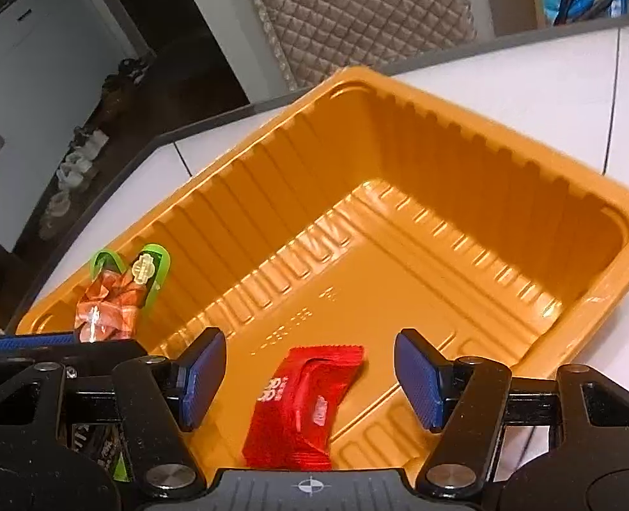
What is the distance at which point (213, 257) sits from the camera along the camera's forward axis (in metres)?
0.284

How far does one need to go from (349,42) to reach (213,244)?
797mm

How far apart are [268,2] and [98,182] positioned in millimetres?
1481

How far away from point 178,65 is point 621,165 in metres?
2.723

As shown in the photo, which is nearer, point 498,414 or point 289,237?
point 498,414

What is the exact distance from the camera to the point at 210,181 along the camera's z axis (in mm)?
267

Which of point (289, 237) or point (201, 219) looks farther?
point (289, 237)

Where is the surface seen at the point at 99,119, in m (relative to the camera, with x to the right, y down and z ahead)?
(-1.171, -0.727, 2.327)

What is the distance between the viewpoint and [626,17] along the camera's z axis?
1.074 ft

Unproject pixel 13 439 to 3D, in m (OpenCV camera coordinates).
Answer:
(-0.046, 0.029, 0.059)

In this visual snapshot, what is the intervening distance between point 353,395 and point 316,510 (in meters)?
0.176

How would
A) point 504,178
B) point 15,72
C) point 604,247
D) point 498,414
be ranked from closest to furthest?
1. point 498,414
2. point 604,247
3. point 504,178
4. point 15,72

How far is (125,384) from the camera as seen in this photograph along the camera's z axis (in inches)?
3.32

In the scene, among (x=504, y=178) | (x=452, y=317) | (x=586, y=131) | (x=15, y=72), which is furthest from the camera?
(x=15, y=72)

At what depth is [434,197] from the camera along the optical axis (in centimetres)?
26.6

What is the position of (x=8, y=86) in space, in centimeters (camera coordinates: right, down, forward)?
(-144.1, -77.0, 180.1)

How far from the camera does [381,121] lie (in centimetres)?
27.4

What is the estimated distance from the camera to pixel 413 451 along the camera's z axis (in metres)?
0.195

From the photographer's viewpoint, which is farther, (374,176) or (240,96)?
(240,96)

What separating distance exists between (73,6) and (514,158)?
2854 millimetres

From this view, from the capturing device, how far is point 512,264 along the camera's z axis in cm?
23.1

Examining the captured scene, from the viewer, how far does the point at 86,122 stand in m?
2.319

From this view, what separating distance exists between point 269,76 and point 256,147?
44.50 inches
